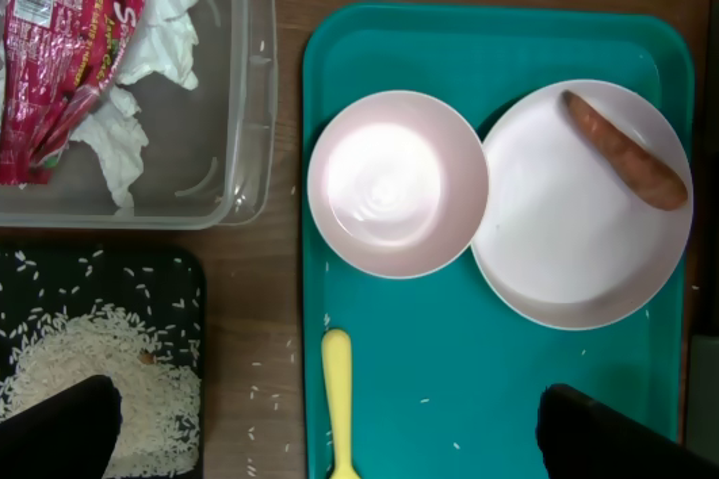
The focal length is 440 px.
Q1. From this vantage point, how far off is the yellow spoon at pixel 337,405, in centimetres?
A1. Maybe 32.4 cm.

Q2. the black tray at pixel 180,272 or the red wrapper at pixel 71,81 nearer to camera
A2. Looks like the red wrapper.

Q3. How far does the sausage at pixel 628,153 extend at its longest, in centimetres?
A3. It's 10.8 cm long.

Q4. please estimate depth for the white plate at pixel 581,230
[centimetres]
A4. The depth is 34.7 cm.

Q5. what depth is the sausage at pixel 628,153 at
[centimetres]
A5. 32.2 cm from the camera.

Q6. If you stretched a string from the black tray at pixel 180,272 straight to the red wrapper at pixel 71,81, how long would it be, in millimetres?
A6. It comes to 136 mm.

